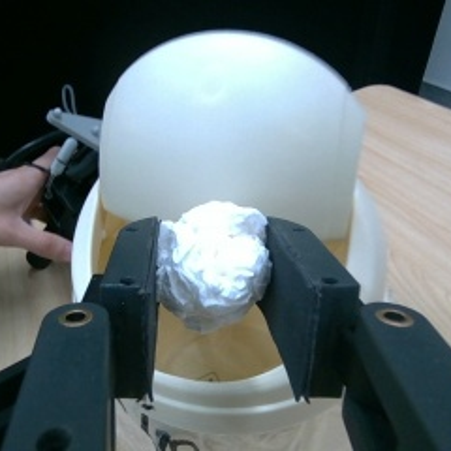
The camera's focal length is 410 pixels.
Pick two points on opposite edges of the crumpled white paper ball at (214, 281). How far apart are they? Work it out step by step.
True size ≈ 3.2 cm
Edge pixels: (214, 202), (214, 331)
Size in the image = 331 − 202 = 129 px
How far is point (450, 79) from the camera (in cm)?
148.9
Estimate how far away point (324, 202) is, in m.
0.129
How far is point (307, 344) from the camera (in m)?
0.076
